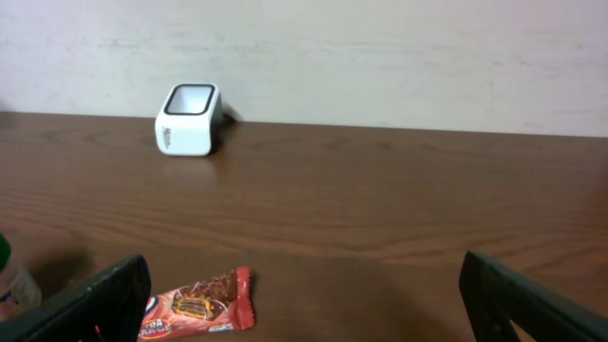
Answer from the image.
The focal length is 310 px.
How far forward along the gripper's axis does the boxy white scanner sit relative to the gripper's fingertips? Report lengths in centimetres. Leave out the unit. 38.7
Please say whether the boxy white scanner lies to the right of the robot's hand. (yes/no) no
